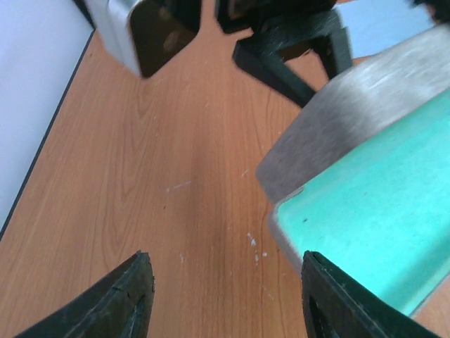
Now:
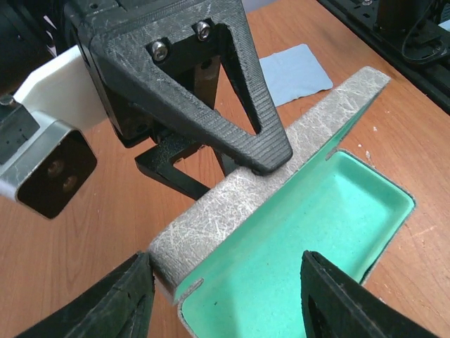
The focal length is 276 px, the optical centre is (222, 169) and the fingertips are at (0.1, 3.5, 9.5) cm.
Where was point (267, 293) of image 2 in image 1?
[362, 223]
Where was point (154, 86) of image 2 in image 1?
out of view
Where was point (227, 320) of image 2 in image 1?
[317, 240]
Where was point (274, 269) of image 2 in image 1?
[372, 201]
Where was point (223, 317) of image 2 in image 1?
[313, 236]
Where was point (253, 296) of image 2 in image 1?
[347, 223]
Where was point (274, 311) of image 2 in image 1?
[369, 243]
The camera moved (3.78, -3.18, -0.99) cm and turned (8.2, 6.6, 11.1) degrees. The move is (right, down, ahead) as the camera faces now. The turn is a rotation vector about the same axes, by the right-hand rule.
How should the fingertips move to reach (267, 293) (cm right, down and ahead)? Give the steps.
In image 1: (362, 223)
Lens distortion: small
Corrected for the turn = (362, 223) rotated by (-8.2, -6.6, -11.1) degrees = (339, 236)
Disparity in x = 339 - 267 = 72 px
Pixels from centre = 339 - 222 = 117 px
Depth = (focal length * move right - pixels from centre * move ahead) / disparity = (276 * 3.78 - 117 * (-0.99)) / 72 = (1043.28 - (-115.83)) / 72 = 1159.11 / 72 = 16.1 cm
Right of the camera = (x - centre x) * depth / focal length = (267 - 222) * 16.1 / 276 = 2.6 cm
Down from the camera = (y - centre y) * depth / focal length = (293 - 169) * 16.1 / 276 = 7.2 cm
From the fingertips = (right, down, depth) - fingertips = (2.6, 7.2, 16.1) - (0.1, 3.5, 9.5) = (2.5, 3.7, 6.6) cm
Would closing now pinch that exact spot? no
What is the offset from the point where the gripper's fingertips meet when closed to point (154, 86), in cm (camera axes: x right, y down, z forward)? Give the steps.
In image 1: out of view, so can't triangulate
Depth: about 9.9 cm
Right of the camera = (x - centre x) * depth / focal length = (154 - 222) * 9.9 / 276 = -2.4 cm
Down from the camera = (y - centre y) * depth / focal length = (86 - 169) * 9.9 / 276 = -3.0 cm
From the fingertips = (right, down, depth) - fingertips = (-2.4, -3.0, 9.9) - (0.1, 3.5, 9.5) = (-2.5, -6.5, 0.4) cm
Would closing now pinch that exact spot? no
